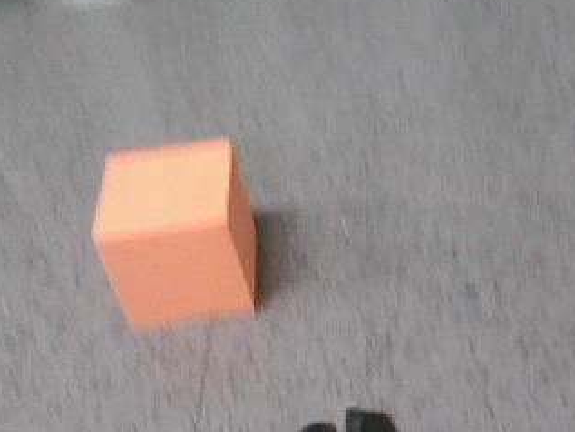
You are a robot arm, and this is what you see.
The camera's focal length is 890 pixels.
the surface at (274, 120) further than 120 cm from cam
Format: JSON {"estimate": false}
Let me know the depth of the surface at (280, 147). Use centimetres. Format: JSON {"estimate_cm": 52.5}
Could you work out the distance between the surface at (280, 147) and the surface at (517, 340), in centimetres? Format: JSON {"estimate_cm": 19.6}
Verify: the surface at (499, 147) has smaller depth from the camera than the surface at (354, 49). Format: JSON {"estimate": true}
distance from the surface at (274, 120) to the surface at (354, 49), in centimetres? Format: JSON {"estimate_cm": 8.6}
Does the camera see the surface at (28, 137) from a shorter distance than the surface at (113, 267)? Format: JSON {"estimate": false}
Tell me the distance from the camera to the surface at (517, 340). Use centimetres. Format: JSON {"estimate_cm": 39.0}
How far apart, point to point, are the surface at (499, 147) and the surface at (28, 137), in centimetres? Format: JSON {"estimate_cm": 29.3}
